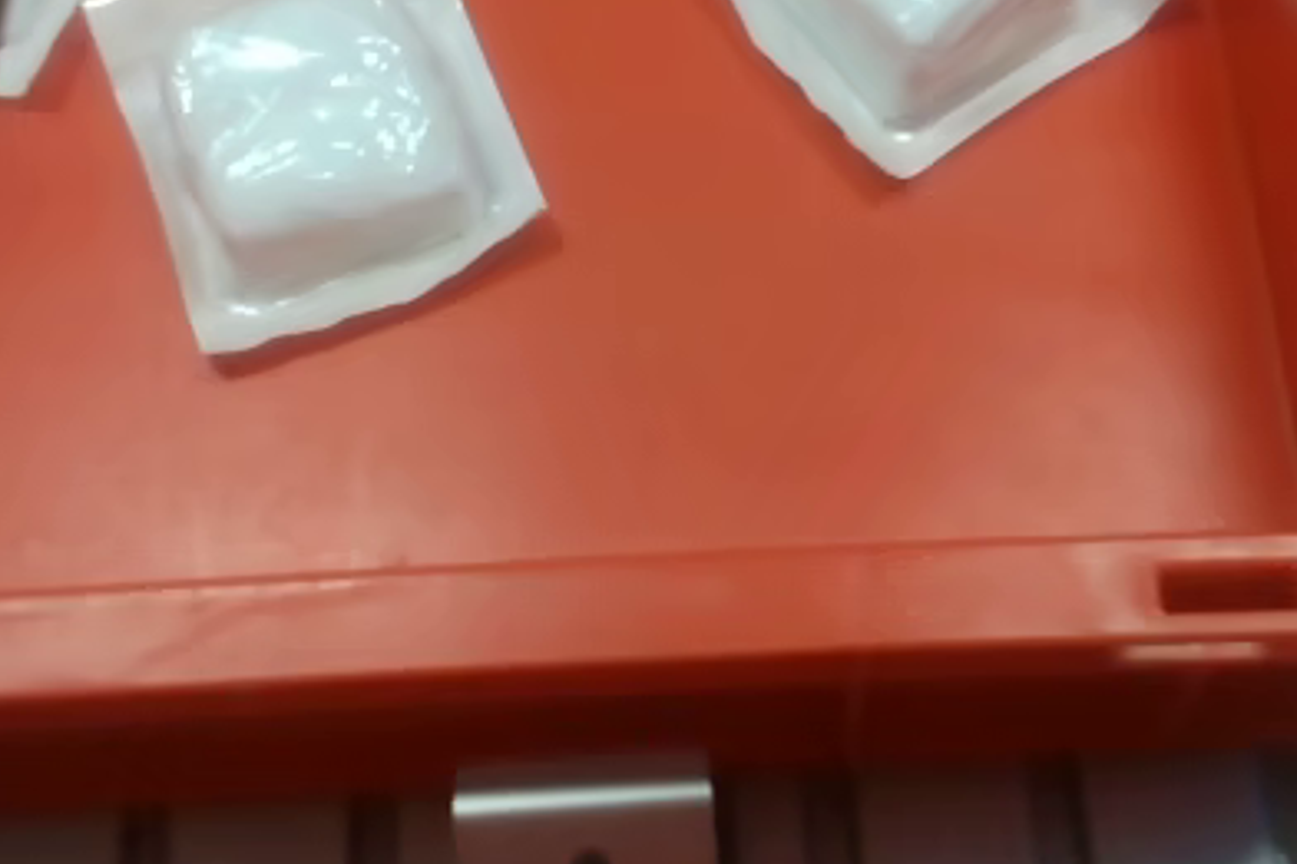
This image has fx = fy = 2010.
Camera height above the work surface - 36.0 centimetres.
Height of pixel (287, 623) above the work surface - 7.7 centimetres.
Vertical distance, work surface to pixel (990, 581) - 7.7 centimetres.
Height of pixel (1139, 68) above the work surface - 0.0 centimetres.
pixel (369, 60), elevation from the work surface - 3.0 centimetres.
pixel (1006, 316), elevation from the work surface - 0.0 centimetres.
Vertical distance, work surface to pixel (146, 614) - 7.7 centimetres.
